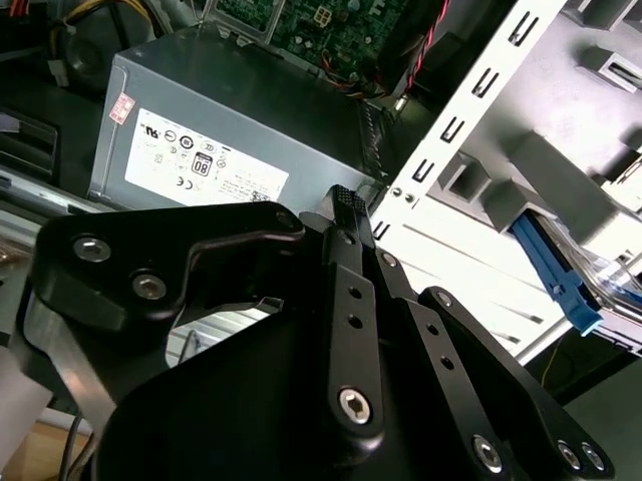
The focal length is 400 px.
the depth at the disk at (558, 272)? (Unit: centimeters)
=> roughly 28.3 cm
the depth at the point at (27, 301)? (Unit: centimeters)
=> roughly 7.5 cm
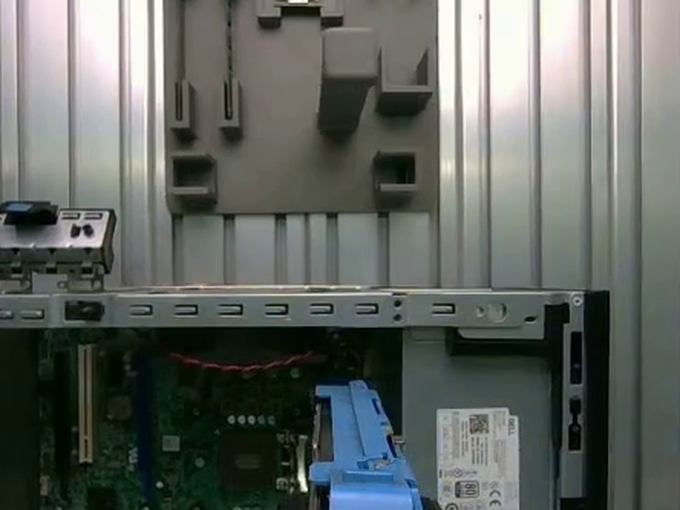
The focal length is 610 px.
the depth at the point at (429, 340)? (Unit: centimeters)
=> roughly 31.2 cm
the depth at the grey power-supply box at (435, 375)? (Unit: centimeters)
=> roughly 31.2 cm
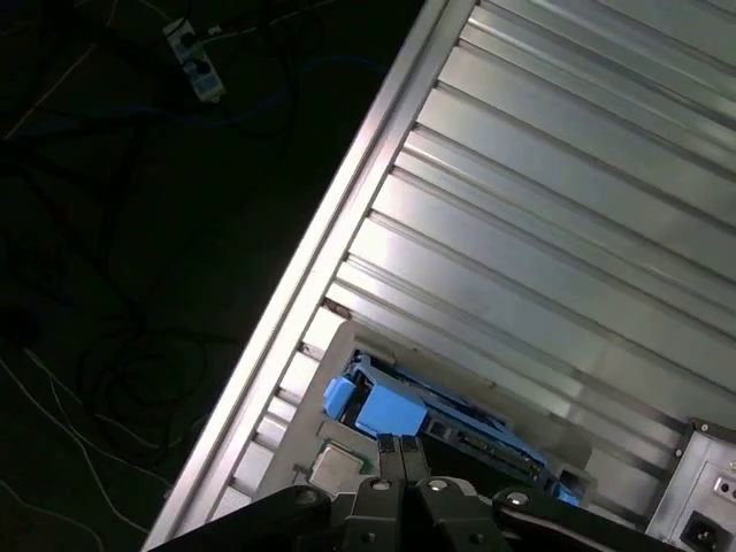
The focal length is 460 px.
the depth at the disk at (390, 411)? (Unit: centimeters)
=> roughly 19.9 cm
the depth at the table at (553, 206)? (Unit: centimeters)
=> roughly 36.3 cm
